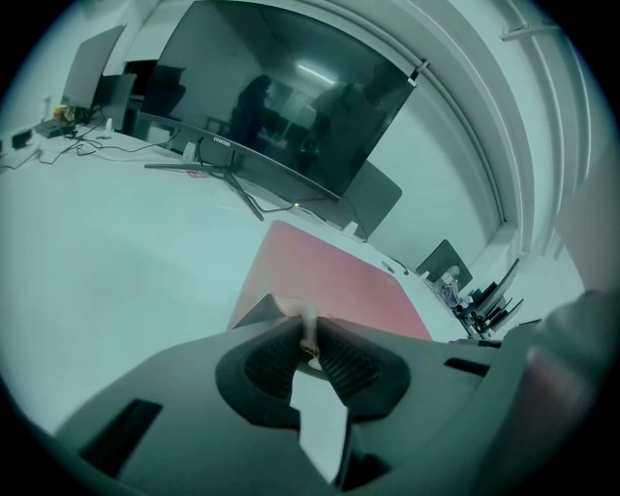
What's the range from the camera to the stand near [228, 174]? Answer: ~35.6 centimeters
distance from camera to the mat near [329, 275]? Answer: ~27.2 centimeters
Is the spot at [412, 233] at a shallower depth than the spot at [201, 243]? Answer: no
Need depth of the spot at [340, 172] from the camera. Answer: ~31.6 centimeters
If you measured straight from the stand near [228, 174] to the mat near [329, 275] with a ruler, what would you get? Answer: ~37.6 centimeters
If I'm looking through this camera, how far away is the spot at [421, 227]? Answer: ~86.4 centimeters
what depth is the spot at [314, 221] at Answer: ~47.7 centimeters
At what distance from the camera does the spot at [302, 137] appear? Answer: ~26.9 centimeters
